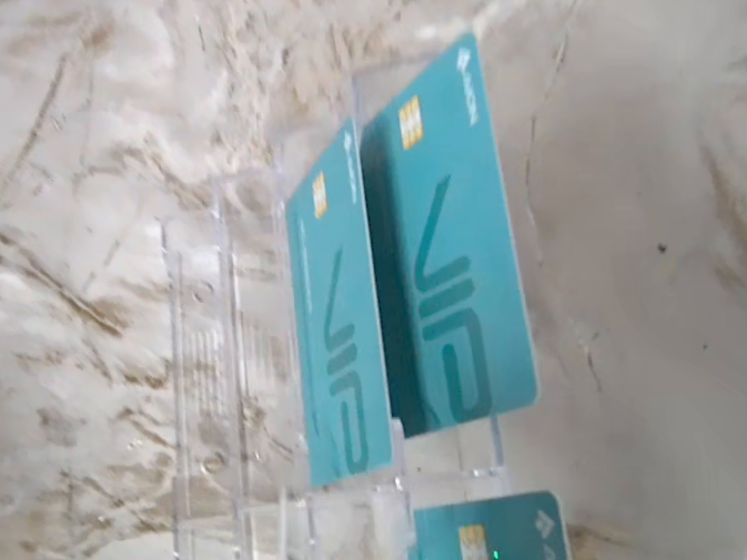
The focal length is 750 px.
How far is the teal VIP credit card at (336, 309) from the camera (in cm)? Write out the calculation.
Physical size ≈ 8.6 cm
Edge pixels: (321, 155), (353, 475)
Apparent size = √((353 - 321)² + (475 - 155)²) = 322 px
Depth = focal length × physical size / apparent size = 750 × 8.6 / 322 = 20.0 cm
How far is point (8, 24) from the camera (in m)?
0.34
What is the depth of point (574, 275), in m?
0.27
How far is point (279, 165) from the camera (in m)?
0.30
